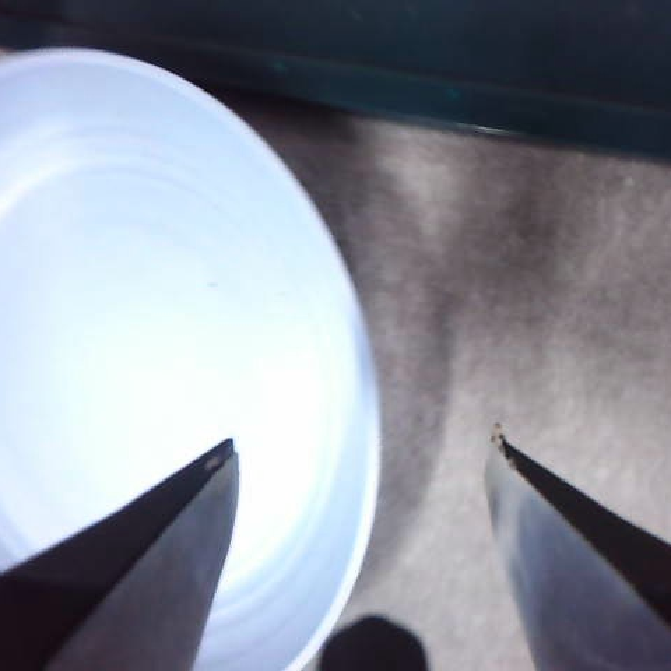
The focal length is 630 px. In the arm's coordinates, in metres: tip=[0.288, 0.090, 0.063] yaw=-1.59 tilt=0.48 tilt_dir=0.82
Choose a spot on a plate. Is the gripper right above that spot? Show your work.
Plate: at (133, 297)
Where the gripper would land: (436, 432)
Offset right in the picture: about -0.100 m
Offset up in the picture: about 0.036 m
Picture right, in the arm's axes = (cos(yaw), sin(yaw)) = (cos(-1.59), sin(-1.59)) = (-0.019, -1.000)
Picture up, in the arm's axes = (-sin(yaw), cos(yaw)) = (1.000, -0.019)
Move = offset right * picture right + offset up * picture up = -0.100 * (-0.019, -1.000) + 0.036 * (1.000, -0.019) = (0.038, 0.099) m
Target = tip + move = (0.288, 0.090) + (0.038, 0.099) = (0.326, 0.189) m
Distance to move = sqrt(0.038^2 + 0.099^2) = 0.106 m
Lined up (within 0.02 m)? 0.106 >= 0.02, so no
